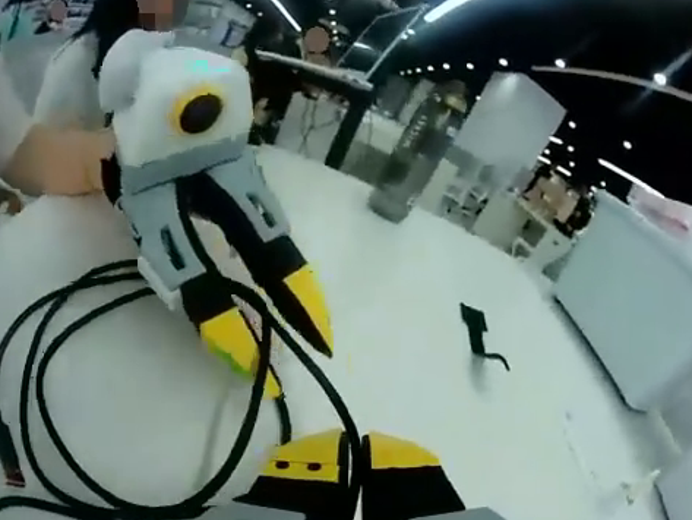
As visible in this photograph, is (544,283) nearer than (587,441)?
No

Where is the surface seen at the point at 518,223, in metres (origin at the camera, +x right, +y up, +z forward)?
(2.064, 0.475, 3.303)

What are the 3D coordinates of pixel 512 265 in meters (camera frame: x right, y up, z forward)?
(0.378, -0.008, 0.632)

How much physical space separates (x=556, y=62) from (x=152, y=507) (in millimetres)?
4964

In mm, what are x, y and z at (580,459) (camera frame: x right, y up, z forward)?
(240, -201, 199)

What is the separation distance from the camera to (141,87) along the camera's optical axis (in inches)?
4.06

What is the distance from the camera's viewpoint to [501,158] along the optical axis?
4.154 meters

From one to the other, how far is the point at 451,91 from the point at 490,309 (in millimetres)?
319

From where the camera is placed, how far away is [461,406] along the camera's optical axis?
21.4 cm

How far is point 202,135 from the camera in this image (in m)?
0.138

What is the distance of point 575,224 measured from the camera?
361.5 centimetres

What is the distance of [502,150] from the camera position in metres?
4.122

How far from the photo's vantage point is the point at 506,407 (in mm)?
232

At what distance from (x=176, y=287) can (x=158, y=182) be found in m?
0.060

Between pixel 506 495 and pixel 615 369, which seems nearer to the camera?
pixel 506 495

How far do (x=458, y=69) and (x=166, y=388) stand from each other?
6.153 meters

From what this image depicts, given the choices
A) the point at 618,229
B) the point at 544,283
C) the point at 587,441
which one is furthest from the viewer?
the point at 544,283

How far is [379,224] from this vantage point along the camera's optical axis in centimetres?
45.6

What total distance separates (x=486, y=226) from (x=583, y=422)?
3611mm

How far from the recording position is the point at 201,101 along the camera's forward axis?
0.118 meters

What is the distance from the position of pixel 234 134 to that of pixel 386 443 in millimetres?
166

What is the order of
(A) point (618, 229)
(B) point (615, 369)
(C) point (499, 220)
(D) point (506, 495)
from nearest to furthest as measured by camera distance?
(D) point (506, 495) → (B) point (615, 369) → (A) point (618, 229) → (C) point (499, 220)
